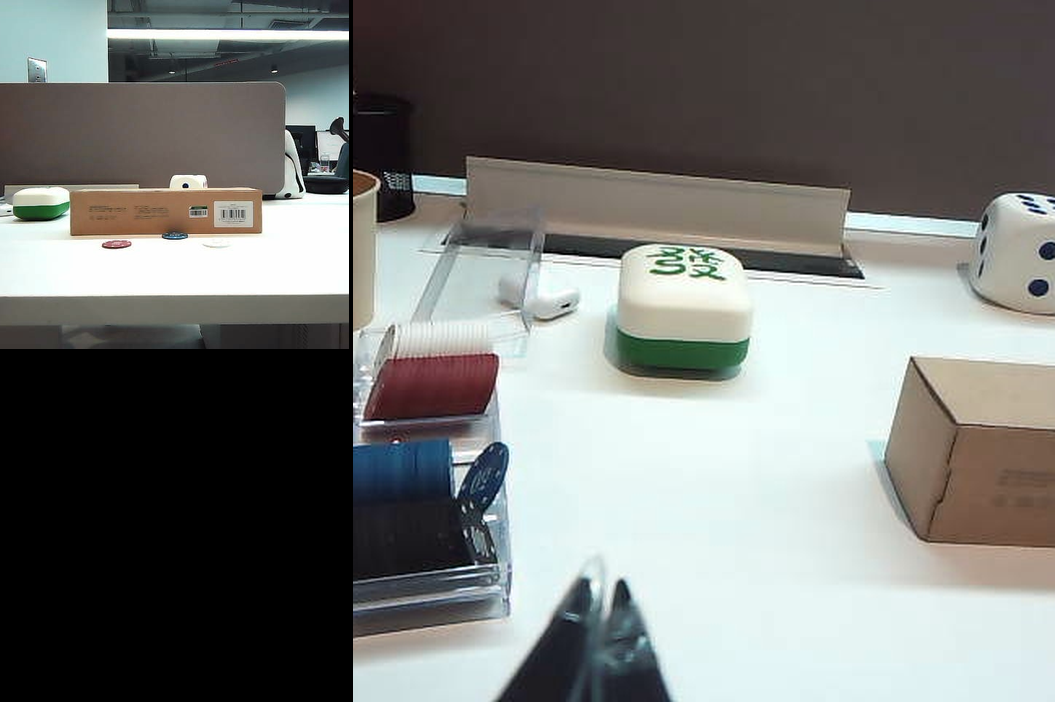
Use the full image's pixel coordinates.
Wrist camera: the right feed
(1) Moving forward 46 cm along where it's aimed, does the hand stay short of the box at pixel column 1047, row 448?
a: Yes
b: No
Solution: b
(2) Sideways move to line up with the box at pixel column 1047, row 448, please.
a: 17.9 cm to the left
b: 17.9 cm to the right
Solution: b
